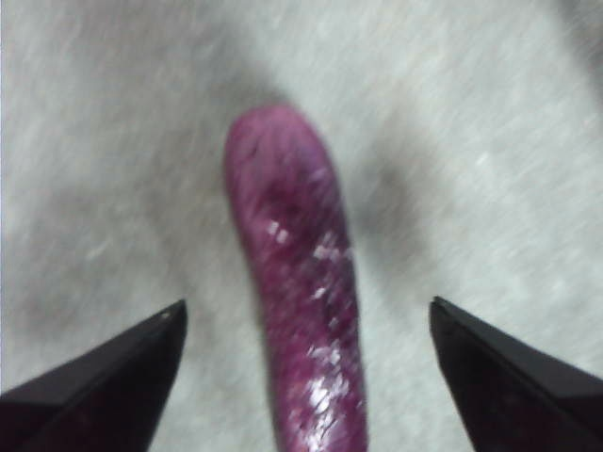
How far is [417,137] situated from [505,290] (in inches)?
2.93

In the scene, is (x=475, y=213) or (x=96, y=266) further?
(x=475, y=213)

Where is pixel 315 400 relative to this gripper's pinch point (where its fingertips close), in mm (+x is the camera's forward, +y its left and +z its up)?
(0, -2, -27)

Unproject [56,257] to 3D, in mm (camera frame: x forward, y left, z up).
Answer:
(157, 92, -11)

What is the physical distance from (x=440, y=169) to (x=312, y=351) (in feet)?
0.320

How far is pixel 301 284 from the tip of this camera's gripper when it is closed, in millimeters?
9

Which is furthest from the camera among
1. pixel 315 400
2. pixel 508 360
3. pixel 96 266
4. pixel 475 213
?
pixel 475 213

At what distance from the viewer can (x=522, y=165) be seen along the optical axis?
0.187m

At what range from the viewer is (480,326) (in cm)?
10.9

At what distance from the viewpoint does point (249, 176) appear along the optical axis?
0.444ft

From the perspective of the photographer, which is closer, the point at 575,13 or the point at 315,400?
the point at 315,400

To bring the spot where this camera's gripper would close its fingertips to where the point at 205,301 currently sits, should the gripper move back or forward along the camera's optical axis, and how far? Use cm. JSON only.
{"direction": "forward", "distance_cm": 3.1}

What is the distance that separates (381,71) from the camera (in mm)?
182

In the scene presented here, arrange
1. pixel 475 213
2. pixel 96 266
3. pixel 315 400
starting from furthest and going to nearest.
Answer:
pixel 475 213 → pixel 96 266 → pixel 315 400

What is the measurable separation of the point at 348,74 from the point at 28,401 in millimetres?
156

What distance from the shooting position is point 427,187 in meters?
0.181

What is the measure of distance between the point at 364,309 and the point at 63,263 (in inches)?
4.51

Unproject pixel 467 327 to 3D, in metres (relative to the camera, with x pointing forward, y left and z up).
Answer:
(0.108, -0.040, -0.025)

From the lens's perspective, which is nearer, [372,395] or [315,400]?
[315,400]

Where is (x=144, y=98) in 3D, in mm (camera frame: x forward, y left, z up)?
(167, 64, 50)

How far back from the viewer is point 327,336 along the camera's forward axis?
0.443 feet

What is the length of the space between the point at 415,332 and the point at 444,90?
104mm

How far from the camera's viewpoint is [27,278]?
155 mm

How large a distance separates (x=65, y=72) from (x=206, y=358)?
121 mm

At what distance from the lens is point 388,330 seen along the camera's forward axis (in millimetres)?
173

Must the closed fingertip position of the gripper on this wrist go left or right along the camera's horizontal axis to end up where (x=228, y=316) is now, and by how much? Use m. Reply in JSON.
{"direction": "left", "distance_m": 0.031}

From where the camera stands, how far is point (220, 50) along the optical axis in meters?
0.173
